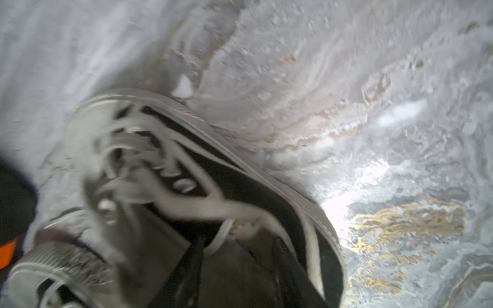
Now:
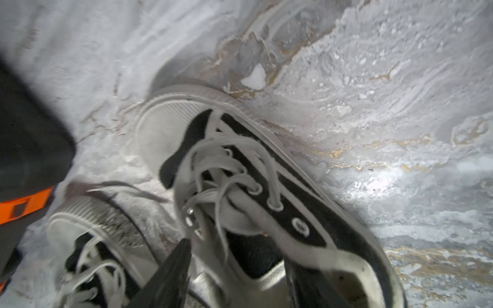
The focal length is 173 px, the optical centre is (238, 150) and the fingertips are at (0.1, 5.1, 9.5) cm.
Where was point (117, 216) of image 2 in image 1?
[83, 255]
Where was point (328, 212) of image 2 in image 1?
[237, 175]
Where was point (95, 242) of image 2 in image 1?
[56, 287]
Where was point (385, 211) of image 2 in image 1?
[330, 182]
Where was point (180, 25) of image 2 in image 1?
[110, 58]
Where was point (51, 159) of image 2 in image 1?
[7, 212]
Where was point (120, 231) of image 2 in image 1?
[85, 270]
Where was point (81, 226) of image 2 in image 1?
[42, 273]
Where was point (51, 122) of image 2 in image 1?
[10, 174]
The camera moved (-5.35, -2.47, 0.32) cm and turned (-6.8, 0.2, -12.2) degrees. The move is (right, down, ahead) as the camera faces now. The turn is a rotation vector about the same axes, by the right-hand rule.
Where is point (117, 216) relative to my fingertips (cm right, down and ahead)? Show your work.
In image 1: (83, 255)
Lens distortion: small
Corrected for the turn = (83, 255) rotated by (6.8, -0.2, 12.2) degrees = (74, 197)
Parallax in x = 74 - 117 = -43 px
Pixels from centre = 74 - 238 = -164 px
Depth = (focal length * move right - pixels from centre * move ahead) / parallax = (173 * (-5.35) - (-164) * 0.32) / (-43) = (-925.55 - (-52.48)) / (-43) = -873.07 / (-43) = 20.3 cm
Right of the camera ≈ -14.3 cm
Down from the camera ≈ 7.2 cm
Offset = (right, down, depth) - fingertips = (-14.3, 7.2, 20.3) - (0.1, 5.1, 9.5) = (-14.4, 2.1, 10.8) cm
Between the fingers? no
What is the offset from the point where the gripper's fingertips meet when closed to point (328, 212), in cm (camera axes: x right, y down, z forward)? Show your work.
In image 1: (237, 175)
Lens distortion: small
Corrected for the turn = (237, 175) rotated by (6.8, -0.2, 12.2) degrees = (233, 154)
Parallax in x = 233 - 328 = -95 px
Pixels from centre = 233 - 238 = -5 px
Depth = (focal length * move right - pixels from centre * move ahead) / parallax = (173 * (-5.35) - (-5) * 0.32) / (-95) = (-925.55 - (-1.6)) / (-95) = -923.95 / (-95) = 9.7 cm
Right of the camera ≈ 5.1 cm
Down from the camera ≈ 3.3 cm
Offset = (right, down, depth) - fingertips = (5.1, 3.3, 9.7) - (0.1, 5.1, 9.5) = (5.0, -1.8, 0.2) cm
Between the fingers? maybe
